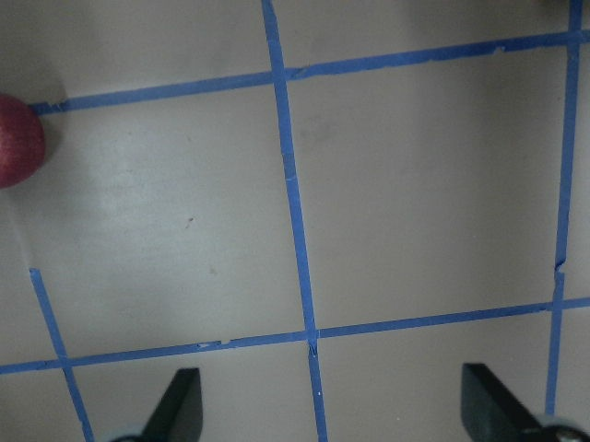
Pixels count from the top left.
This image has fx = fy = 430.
The Euclidean distance from the gripper fingertips to the red apple at [21, 129] is 29.8 cm.
